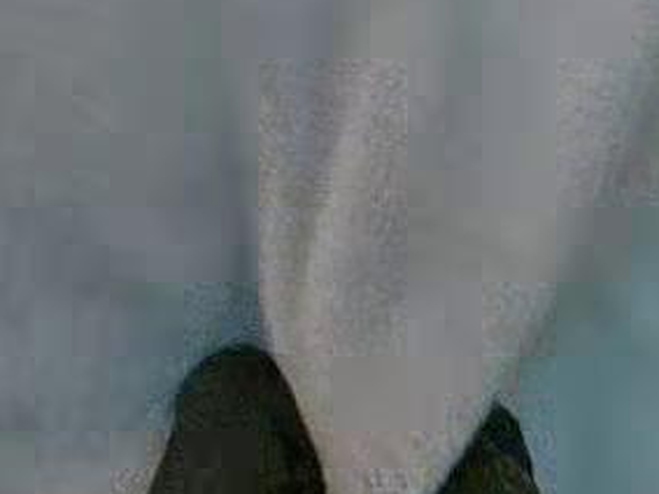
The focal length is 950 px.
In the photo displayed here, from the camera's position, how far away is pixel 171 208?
8.7 cm

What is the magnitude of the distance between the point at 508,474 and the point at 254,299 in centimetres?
2.6

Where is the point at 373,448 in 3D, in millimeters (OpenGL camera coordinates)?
(3, -14, -68)

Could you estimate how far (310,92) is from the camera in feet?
0.27

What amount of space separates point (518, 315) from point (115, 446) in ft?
0.14

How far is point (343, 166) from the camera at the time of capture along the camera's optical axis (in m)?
0.08

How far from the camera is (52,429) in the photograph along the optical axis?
0.290ft

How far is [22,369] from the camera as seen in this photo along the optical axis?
0.09m

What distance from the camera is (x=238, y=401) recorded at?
0.241 feet

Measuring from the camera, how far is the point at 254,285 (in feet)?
0.27

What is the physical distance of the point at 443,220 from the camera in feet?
0.25

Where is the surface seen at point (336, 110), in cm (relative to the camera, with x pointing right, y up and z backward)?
(0.0, 1.1, -8.1)

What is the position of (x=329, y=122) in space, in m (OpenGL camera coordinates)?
(0.000, 0.010, -0.081)

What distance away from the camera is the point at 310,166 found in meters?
0.08
